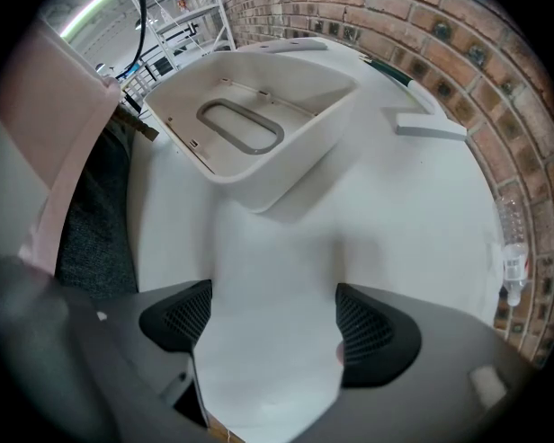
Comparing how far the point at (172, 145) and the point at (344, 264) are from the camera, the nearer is the point at (344, 264).
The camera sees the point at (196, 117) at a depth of 138 mm.
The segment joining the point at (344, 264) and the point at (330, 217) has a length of 42 mm.
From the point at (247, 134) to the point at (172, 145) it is 106 mm.
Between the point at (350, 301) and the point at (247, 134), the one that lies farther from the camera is the point at (247, 134).
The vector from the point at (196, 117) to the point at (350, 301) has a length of 248 mm.
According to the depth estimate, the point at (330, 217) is 112 mm from the camera.
